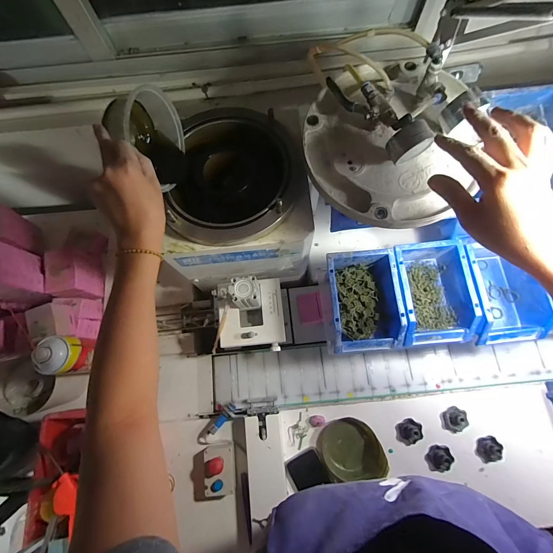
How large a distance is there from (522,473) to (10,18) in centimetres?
131.6

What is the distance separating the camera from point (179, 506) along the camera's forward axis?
0.573 metres

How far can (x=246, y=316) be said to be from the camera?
60.2cm

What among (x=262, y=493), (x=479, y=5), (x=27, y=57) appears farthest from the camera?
(x=27, y=57)

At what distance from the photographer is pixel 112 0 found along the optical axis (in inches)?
22.42

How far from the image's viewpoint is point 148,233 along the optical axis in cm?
34.6

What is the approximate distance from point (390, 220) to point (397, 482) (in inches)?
11.81

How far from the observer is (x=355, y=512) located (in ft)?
0.887

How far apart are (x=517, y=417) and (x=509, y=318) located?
222mm

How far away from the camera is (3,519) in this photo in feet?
1.945

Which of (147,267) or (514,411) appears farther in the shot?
(514,411)

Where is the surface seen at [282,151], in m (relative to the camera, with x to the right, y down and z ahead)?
(0.010, -0.209, 0.481)

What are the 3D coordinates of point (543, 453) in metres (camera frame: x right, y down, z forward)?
(0.531, 0.351, 0.569)

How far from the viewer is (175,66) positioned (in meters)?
0.636

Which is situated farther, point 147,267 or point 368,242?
point 368,242

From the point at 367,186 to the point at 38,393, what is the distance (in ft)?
2.385

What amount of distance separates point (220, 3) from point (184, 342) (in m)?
0.729

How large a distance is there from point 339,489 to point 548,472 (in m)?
0.548

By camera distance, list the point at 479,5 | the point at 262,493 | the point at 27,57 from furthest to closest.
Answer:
1. the point at 27,57
2. the point at 262,493
3. the point at 479,5

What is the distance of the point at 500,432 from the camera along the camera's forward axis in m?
0.582

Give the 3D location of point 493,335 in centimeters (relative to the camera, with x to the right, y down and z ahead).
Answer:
(38.5, 10.5, 50.9)

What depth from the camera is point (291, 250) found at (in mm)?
494
